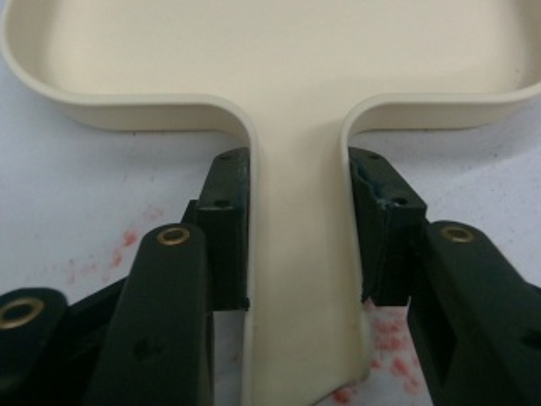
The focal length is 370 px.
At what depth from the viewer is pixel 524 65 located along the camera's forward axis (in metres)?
0.112

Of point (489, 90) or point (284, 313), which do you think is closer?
point (284, 313)

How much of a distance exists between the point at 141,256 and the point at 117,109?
1.88 inches

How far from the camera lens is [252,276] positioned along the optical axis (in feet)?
0.289

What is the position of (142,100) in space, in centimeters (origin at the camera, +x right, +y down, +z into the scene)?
(-3.2, -2.6, 9.2)

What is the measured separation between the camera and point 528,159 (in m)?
0.113

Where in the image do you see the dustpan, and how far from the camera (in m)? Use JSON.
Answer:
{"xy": [291, 51], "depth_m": 0.122}

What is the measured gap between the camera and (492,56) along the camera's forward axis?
117mm

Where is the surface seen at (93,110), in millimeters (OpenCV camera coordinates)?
(-46, -24, 96)

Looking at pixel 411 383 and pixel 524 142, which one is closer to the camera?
pixel 411 383

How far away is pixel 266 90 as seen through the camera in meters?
0.116

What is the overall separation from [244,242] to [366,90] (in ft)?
0.223

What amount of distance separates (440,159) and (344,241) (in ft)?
0.147

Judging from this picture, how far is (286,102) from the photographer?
4.47 inches

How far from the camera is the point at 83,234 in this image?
0.350ft

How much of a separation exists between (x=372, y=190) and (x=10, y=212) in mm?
104

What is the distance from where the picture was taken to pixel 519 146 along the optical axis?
11.5 cm

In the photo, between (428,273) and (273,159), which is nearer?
(428,273)
